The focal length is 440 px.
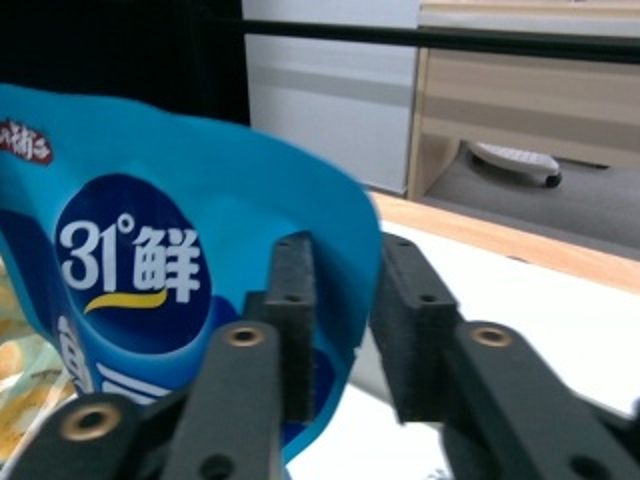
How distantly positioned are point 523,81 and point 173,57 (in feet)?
3.973

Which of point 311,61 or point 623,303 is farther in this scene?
point 311,61

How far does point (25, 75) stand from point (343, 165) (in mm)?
1114

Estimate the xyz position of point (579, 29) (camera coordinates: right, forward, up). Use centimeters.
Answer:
(66.4, 113.5, 54.3)

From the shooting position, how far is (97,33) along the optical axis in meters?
1.351

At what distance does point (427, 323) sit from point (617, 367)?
1.188ft

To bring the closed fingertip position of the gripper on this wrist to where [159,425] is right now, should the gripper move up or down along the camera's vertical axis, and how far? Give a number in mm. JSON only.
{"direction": "down", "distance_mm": 20}

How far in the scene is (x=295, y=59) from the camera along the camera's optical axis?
65.07 inches

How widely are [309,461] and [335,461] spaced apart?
0.057 feet

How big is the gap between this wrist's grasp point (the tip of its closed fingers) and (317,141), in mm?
1726

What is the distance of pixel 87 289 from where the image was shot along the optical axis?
0.156m

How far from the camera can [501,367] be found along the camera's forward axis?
0.063 meters

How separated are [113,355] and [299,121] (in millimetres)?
1704

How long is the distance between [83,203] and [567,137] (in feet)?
4.829

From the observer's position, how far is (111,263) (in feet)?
0.495

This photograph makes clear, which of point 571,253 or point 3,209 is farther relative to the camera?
point 571,253

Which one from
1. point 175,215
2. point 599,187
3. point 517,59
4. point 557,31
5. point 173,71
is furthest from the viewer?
point 599,187

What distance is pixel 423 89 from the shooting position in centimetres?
149.2

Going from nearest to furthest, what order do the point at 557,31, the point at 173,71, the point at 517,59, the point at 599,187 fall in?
the point at 557,31 < the point at 517,59 < the point at 173,71 < the point at 599,187

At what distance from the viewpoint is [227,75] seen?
1.543m

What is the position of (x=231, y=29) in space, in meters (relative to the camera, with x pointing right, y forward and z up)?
(-0.289, 1.389, 0.683)

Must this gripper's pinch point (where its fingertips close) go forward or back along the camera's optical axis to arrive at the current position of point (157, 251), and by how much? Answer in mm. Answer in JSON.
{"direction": "forward", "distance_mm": 33}

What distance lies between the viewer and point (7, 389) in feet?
0.838

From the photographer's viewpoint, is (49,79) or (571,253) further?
(49,79)

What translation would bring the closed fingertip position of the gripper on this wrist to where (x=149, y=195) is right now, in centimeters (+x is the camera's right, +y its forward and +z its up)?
(-6.0, 2.5, 2.1)

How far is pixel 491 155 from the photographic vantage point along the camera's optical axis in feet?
6.238

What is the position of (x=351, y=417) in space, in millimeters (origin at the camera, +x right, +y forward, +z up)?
(22, 318, -129)
